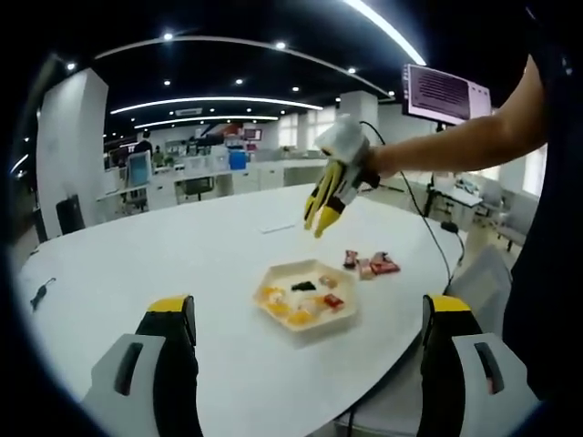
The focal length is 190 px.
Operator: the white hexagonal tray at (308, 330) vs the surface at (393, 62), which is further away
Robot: the surface at (393, 62)
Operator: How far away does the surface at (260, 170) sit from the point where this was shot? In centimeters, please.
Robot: 263.8 cm
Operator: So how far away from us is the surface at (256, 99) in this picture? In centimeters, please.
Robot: 476.6 cm
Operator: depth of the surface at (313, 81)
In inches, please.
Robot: 156.1 in
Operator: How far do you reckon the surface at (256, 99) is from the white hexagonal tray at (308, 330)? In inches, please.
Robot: 233.3 in
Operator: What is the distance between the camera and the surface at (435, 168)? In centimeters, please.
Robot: 28.3 cm
